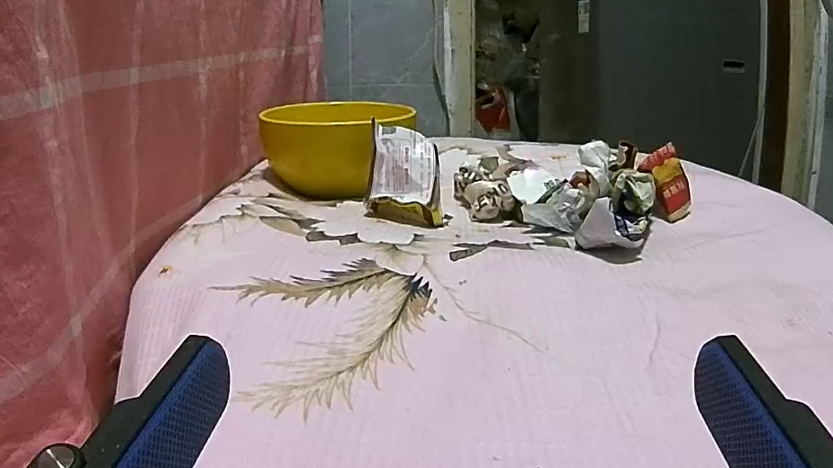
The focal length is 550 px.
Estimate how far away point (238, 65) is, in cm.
45.8
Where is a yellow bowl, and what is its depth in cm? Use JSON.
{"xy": [320, 147], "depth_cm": 41.6}
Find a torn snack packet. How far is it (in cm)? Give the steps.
Location: (405, 158)
Edges: (371, 171), (439, 176)
Span in the image = √((439 - 371)² + (176 - 171)²) = 68 px
True span ≈ 4.9 cm
Distance from the camera = focal length · true span / span in the image = 550 · 4.9 / 68 = 39.6 cm
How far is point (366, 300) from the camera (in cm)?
25.3
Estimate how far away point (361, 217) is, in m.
0.390
